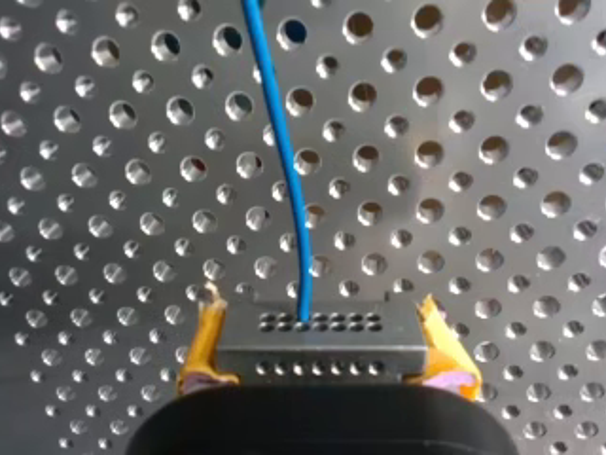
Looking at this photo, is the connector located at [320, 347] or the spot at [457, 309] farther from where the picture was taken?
the spot at [457, 309]
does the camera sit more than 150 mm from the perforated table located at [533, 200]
yes
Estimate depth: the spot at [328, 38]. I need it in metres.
about 0.174 m
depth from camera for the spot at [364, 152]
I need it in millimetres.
about 194 mm
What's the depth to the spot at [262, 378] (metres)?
about 0.113 m
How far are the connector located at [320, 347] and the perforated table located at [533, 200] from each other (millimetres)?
about 111 mm
